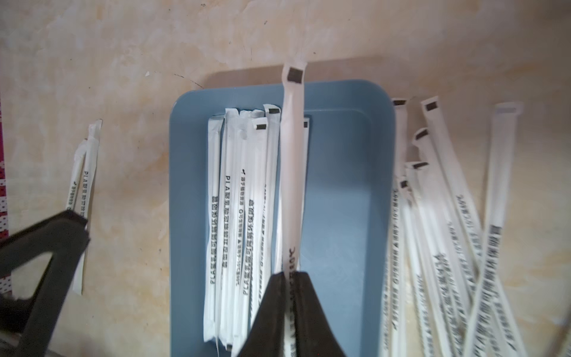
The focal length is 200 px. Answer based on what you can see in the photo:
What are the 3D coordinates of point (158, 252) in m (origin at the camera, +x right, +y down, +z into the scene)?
(-0.157, 0.087, 0.247)

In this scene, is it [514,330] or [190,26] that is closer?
[514,330]

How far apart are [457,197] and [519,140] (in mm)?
54

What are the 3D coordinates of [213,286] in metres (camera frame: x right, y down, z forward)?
(-0.077, 0.111, 0.219)

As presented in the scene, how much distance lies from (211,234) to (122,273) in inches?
6.32

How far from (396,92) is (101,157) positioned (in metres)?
0.359

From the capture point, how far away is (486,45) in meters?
0.148

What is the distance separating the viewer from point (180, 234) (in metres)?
0.199

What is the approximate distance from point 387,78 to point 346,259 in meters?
0.150

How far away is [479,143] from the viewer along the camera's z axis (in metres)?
0.151

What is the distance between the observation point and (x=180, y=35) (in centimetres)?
22.7

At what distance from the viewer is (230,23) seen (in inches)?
8.21

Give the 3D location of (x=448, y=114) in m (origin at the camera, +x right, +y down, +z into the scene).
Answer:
(0.127, -0.045, 0.156)

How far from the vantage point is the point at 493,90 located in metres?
0.147

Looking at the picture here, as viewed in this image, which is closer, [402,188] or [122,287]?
[402,188]

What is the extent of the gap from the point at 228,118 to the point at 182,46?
0.107m

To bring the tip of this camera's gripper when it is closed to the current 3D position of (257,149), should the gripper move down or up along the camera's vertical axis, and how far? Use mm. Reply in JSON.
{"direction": "up", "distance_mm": 76}

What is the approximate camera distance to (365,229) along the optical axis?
6.91 inches

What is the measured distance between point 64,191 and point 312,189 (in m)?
0.370

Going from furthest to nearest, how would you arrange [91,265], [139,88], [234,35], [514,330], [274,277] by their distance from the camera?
[91,265] → [139,88] → [234,35] → [514,330] → [274,277]

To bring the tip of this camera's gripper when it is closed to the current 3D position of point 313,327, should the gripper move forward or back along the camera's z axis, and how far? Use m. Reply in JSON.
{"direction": "back", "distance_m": 0.032}

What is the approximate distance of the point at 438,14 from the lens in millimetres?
155

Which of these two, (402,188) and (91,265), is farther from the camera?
(91,265)

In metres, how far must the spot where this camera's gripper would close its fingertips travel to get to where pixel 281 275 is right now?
0.011

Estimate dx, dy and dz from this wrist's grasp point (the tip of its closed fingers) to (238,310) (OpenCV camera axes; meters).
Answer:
(-0.050, 0.080, 0.116)

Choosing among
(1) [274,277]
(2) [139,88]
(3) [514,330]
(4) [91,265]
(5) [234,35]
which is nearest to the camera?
(1) [274,277]

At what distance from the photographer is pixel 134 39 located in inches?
9.74
